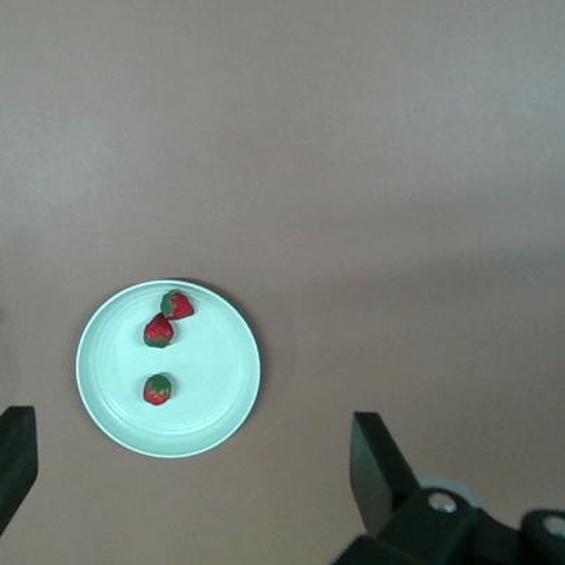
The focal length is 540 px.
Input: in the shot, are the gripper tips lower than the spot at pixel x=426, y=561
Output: no
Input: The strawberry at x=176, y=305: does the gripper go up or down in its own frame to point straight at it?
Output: down
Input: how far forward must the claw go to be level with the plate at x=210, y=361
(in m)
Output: 0.420
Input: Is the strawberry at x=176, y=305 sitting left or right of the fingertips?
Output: left
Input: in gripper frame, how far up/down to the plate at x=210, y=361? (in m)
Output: 0.110 down
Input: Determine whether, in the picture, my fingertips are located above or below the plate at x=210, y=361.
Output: below
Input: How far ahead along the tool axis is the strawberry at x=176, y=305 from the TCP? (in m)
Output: 0.399
